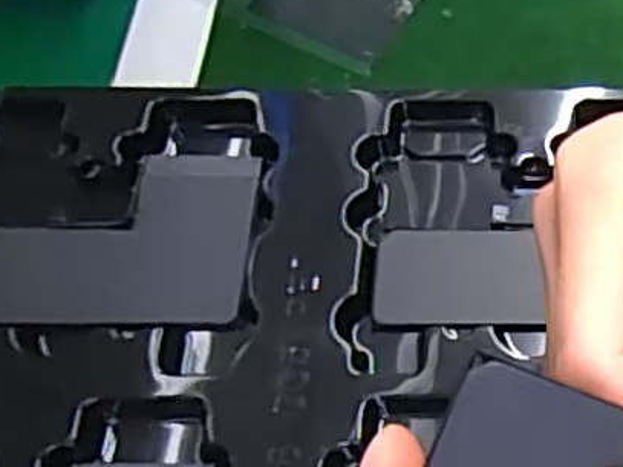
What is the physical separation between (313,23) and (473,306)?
243mm

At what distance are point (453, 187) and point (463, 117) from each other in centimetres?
2.5

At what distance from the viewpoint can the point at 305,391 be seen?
0.864 feet

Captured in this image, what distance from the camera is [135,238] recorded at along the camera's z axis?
0.308 metres

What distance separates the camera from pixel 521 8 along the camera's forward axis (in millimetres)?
452

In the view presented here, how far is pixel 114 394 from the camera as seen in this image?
0.277 metres

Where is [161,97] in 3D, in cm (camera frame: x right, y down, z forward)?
(-4.6, -4.5, 32.5)

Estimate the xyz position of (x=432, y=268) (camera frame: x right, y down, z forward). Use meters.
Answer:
(0.037, 0.011, 0.282)

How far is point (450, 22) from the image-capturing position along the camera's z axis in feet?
1.495

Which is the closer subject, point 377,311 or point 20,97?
point 377,311

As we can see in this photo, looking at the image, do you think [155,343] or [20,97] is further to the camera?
[20,97]

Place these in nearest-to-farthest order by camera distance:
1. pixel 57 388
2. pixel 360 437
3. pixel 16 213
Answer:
pixel 360 437, pixel 57 388, pixel 16 213

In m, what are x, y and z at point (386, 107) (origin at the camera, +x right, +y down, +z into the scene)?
(0.025, -0.041, 0.305)

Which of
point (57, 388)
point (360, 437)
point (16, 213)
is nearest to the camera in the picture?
point (360, 437)

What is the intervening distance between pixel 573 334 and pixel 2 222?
21.1cm

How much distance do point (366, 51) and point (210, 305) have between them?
8.17 inches

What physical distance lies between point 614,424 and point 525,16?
13.27 inches

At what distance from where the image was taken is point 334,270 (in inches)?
11.08

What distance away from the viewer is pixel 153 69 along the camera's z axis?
47.4 centimetres

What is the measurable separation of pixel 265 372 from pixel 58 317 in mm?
69

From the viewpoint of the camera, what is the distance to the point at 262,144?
1.025ft

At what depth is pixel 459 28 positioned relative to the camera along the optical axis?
1.484 feet
